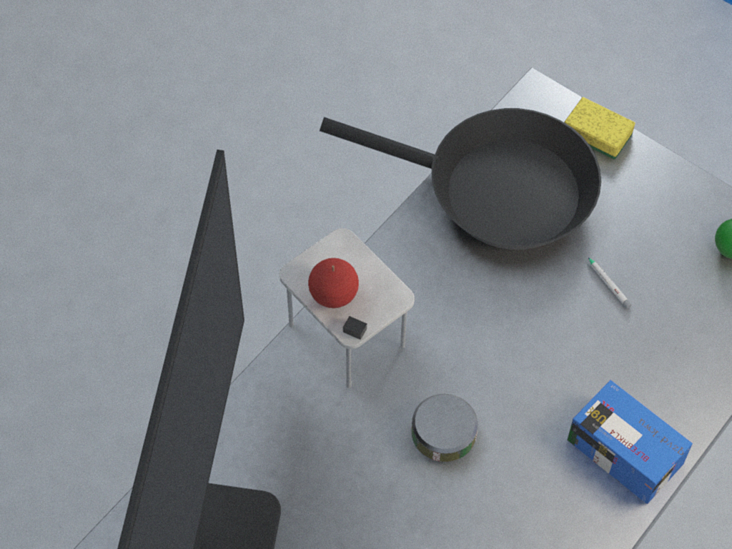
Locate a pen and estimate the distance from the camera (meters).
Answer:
(610,284), 2.112 meters

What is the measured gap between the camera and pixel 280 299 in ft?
9.558

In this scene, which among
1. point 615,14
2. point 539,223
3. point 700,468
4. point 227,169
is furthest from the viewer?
point 615,14

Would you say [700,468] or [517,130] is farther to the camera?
[700,468]

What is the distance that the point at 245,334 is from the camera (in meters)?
2.872

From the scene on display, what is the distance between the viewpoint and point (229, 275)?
1798mm

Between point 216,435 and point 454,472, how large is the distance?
32.3 cm

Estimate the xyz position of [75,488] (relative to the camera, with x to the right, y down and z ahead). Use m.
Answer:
(-0.512, 0.378, 2.706)

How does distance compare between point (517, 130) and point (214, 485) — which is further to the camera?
point (517, 130)

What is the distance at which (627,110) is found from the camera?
10.356 feet

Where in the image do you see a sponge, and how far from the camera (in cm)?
[600, 127], 223.0 cm

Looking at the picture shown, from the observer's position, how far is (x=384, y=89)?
318.1cm

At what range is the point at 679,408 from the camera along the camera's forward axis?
2.022 metres

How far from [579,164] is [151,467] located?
3.126ft

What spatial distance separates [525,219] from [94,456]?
993 mm

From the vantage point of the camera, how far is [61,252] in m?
2.965

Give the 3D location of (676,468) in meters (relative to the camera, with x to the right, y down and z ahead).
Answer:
(0.395, 0.247, 1.953)

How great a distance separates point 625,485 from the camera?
6.431ft

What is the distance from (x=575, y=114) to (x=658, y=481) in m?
0.602
